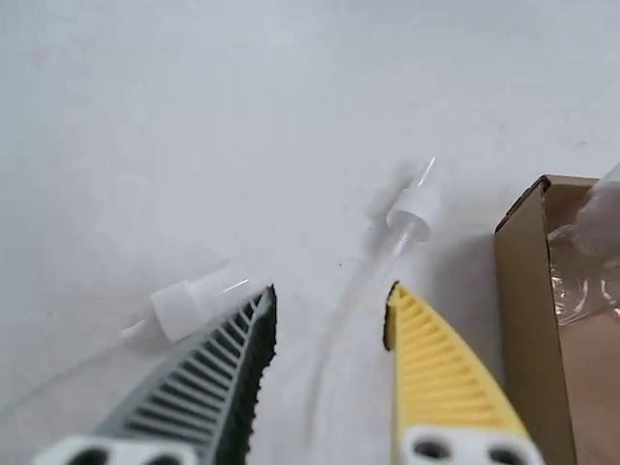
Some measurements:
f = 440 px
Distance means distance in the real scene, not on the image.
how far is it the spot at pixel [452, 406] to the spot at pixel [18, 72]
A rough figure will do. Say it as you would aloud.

Thirty-one centimetres

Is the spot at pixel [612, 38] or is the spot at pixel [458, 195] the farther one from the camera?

The spot at pixel [612, 38]

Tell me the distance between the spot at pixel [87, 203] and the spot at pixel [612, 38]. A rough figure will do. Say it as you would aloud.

Thirty-seven centimetres

